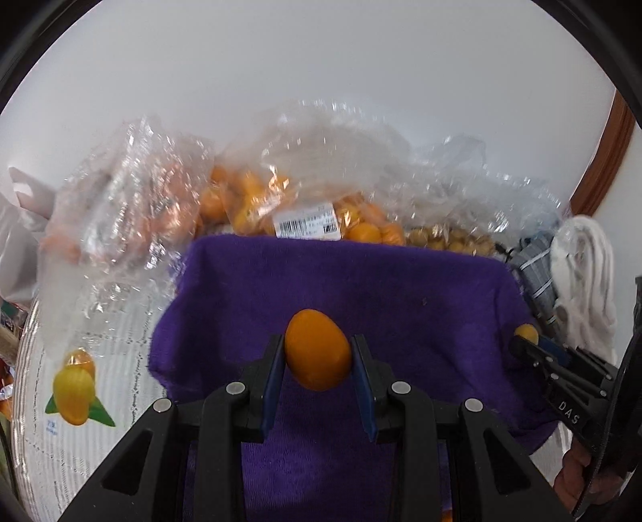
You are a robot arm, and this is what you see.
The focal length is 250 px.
the orange fruit located at (317, 349) z distance from camera:
4.1 in
the spot at (241, 171) z distance from camera:
8.5 in
depth to the purple cloth located at (361, 289):
8.3 in
the spot at (381, 449) observed depth:
5.3 in
